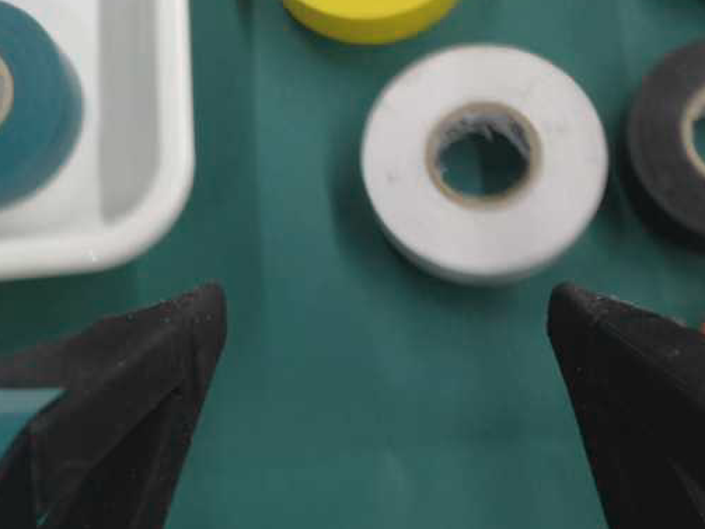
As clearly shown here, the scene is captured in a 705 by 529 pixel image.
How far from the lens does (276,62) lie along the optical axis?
12.27 inches

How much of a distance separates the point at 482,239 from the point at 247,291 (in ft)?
0.258

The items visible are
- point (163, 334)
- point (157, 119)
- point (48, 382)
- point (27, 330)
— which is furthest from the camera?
point (27, 330)

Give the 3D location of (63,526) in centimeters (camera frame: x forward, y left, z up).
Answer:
(12.6, 4.1, -3.7)

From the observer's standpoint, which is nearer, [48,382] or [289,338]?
[48,382]

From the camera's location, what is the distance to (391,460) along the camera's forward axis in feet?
0.909

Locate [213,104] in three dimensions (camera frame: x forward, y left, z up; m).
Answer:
(0.309, 0.048, 0.055)

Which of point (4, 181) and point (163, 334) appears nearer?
point (163, 334)

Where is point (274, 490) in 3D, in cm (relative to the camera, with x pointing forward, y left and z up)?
(27.7, 2.4, -7.0)

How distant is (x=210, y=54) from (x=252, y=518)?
158 millimetres

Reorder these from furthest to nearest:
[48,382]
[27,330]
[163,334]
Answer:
[27,330], [163,334], [48,382]

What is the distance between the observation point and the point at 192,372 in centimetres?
14.6

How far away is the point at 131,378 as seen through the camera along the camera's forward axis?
0.386 ft

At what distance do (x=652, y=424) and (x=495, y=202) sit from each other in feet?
0.533

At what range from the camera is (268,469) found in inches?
10.97

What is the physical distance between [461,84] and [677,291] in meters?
0.095

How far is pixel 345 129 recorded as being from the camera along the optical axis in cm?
30.4

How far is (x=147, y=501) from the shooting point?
0.130m

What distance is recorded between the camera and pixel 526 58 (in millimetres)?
286

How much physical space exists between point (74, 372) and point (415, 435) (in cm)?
18.0

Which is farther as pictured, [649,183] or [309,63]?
[309,63]

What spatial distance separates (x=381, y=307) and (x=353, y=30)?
0.309 ft

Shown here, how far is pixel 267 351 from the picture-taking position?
28.7cm
